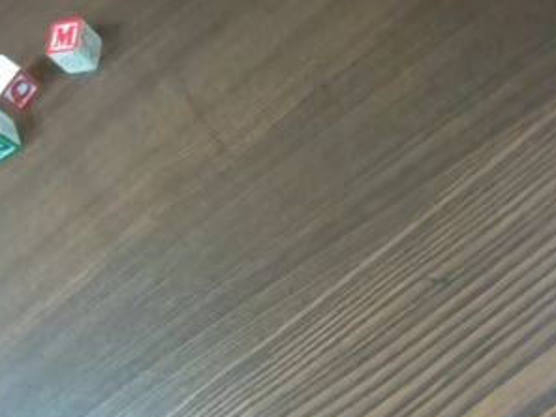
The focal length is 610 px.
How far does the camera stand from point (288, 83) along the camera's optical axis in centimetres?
44.9

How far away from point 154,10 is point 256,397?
0.32 metres

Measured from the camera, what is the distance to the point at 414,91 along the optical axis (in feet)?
1.38

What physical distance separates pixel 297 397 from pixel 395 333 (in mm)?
72

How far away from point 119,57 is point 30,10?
0.12 meters

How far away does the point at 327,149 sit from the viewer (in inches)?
16.65

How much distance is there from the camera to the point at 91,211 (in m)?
0.46

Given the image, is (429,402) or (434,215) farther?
(434,215)

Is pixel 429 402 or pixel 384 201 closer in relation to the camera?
pixel 429 402

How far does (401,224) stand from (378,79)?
106 mm

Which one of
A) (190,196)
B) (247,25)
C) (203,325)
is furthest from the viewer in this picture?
(247,25)

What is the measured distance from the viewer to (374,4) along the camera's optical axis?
17.73 inches

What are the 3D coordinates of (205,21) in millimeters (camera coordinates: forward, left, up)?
(490, 58, 148)

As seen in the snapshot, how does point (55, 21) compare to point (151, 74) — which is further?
point (55, 21)

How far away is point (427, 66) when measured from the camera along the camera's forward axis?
1.385ft

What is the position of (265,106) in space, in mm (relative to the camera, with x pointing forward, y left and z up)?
(448, 9, 74)

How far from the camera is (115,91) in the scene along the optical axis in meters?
0.49

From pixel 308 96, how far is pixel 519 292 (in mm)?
193

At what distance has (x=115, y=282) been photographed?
0.43 meters

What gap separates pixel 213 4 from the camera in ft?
1.62

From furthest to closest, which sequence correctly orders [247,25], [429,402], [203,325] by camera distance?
[247,25]
[203,325]
[429,402]

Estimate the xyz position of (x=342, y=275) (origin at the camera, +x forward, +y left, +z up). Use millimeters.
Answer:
(391, -41, -43)

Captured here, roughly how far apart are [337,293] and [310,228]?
0.158 feet
